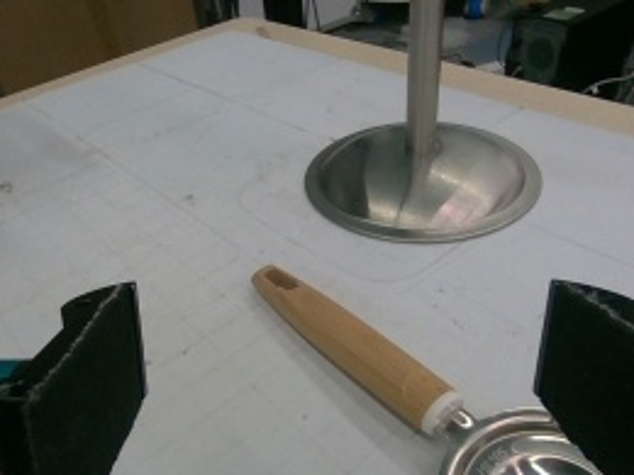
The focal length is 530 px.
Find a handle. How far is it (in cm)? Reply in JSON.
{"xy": [398, 381], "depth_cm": 20.3}
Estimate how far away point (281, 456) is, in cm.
20.4
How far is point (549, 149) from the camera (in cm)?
35.1
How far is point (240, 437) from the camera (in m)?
0.21
